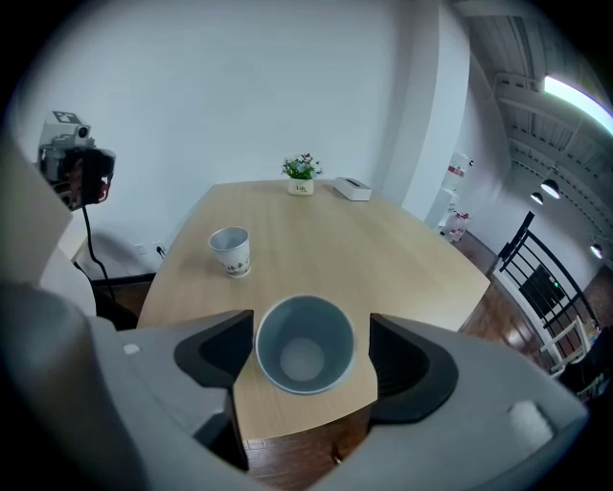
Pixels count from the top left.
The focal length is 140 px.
Could you work out the distance between the surface at (278, 299) and the surface at (241, 235)?
Answer: The real-world distance between the surface at (278, 299) and the surface at (241, 235) is approximately 14.8 cm.
From the camera's point of view, is the surface at (346, 189) more than 100 cm away? Yes or no?
Answer: No
From this vantage point, how far off is the surface at (278, 299)?
Answer: The distance between the lens and the surface at (278, 299) is 26.3 cm.
Which of the two, the surface at (184, 232) or the surface at (293, 145), is further from the camera?
Answer: Of the surface at (184, 232) and the surface at (293, 145), the one farther from the camera is the surface at (293, 145).
